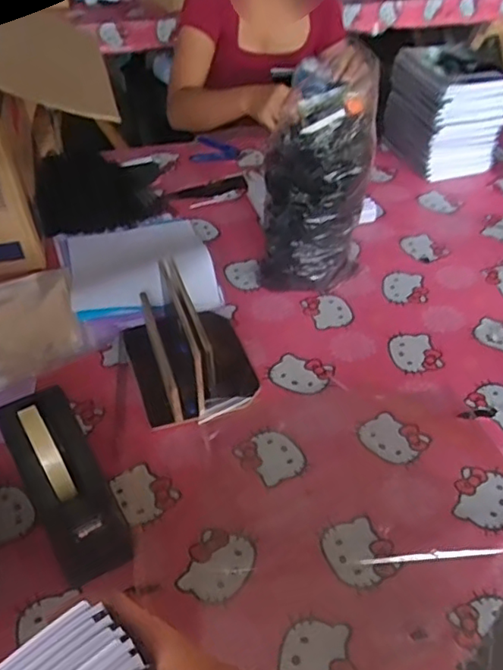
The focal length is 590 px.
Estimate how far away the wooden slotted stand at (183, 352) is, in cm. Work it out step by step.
Edge pixels: (161, 260), (220, 415)
Actual size ≈ 22.4 cm
Apparent size = √((220 − 161)² + (415 − 260)²) = 166 px
Depth = focal length × actual size ÷ apparent size = 590 × 22.4 ÷ 166 = 79.6 cm
